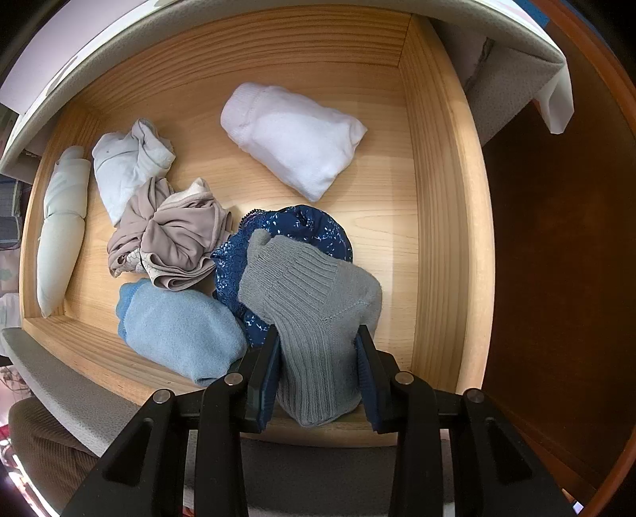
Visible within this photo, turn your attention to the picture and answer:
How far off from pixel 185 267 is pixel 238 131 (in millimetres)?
97

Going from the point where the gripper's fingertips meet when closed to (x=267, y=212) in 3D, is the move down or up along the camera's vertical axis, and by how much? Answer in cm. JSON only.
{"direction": "up", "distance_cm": 7.1}

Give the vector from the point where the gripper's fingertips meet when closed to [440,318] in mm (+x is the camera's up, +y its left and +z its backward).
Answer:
(7, -73, -2)

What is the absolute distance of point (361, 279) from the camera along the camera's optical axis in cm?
12.4

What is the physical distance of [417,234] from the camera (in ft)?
0.571

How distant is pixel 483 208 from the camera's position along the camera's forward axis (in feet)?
0.324

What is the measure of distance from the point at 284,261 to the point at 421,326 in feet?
0.357

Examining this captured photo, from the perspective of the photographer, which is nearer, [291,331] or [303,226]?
[291,331]

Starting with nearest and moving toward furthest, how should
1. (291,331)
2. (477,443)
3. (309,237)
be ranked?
(477,443), (291,331), (309,237)

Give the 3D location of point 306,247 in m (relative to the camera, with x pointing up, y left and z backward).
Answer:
(0.011, 0.005, -0.127)

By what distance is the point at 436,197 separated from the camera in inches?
5.43

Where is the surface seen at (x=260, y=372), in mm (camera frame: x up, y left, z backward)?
(-36, 20, -80)

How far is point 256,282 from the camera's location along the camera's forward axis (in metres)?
0.117

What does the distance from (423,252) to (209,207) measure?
152 mm

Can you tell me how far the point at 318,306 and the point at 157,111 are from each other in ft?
0.834

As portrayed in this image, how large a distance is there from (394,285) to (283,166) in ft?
0.373

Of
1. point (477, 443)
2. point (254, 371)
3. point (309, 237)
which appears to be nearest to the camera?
point (477, 443)

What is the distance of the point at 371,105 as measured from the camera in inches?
6.60

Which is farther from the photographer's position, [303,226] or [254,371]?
[303,226]

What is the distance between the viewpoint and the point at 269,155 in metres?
0.141

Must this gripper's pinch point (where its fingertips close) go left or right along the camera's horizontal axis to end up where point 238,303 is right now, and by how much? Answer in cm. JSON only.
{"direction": "left", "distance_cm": 4.8}

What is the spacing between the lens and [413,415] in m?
0.058

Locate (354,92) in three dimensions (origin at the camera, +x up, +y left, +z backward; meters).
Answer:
(0.151, -0.032, -0.166)

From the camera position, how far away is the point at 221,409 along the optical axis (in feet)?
0.198

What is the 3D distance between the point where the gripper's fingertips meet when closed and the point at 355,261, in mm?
66

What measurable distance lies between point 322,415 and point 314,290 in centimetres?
6.0
